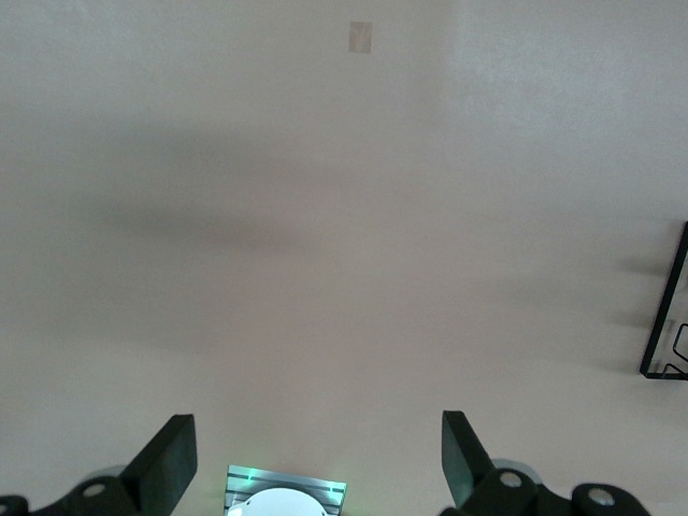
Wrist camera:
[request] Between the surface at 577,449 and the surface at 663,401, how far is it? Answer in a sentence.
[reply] The actual distance between the surface at 663,401 and the surface at 577,449 is close to 14.2 centimeters.
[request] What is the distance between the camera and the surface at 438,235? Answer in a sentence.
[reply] In this image, the depth of the surface at 438,235 is roughly 52.3 centimeters.
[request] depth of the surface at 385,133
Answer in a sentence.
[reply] From the lens, the surface at 385,133 is about 47.8 centimeters away.
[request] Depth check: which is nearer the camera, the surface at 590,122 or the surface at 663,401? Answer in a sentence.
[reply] When the surface at 590,122 and the surface at 663,401 are compared by distance to the camera, the closer is the surface at 590,122.
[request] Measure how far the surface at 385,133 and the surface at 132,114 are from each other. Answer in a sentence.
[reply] The surface at 385,133 and the surface at 132,114 are 29.2 centimeters apart.
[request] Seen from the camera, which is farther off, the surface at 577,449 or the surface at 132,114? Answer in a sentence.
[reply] Of the surface at 577,449 and the surface at 132,114, the camera is farther from the surface at 577,449.
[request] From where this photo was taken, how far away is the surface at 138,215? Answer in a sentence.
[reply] The estimated depth of the surface at 138,215 from the camera is 52.2 centimeters.
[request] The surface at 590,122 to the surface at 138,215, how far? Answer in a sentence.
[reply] As the crow flies, the surface at 590,122 to the surface at 138,215 is 55.1 centimeters.
